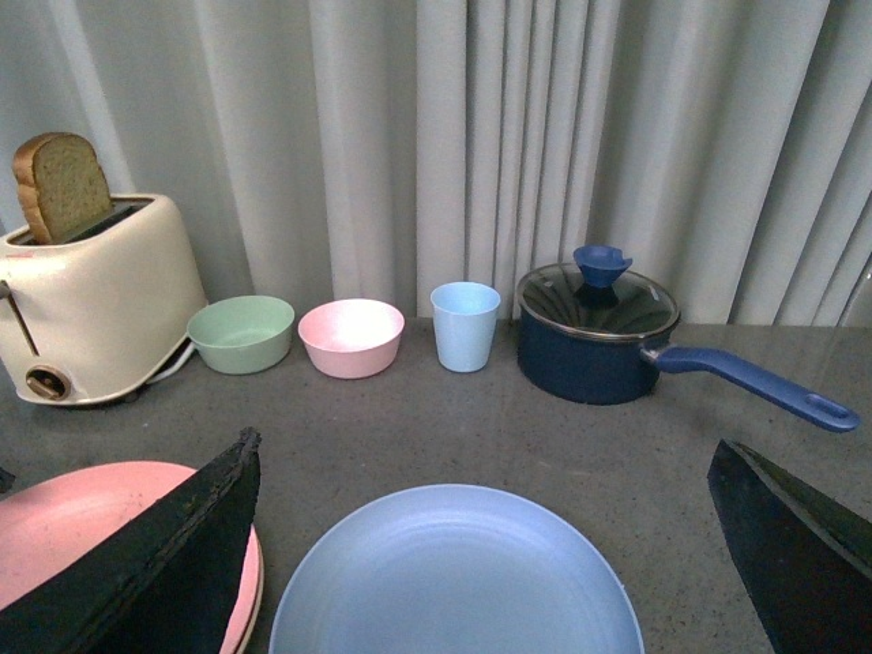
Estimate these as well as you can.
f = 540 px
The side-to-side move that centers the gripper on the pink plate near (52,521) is 29.7 cm to the left.
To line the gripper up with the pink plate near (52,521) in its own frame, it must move 25.4 cm down.
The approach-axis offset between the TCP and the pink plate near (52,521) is 20.1 cm.
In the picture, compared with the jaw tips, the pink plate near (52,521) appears lower.
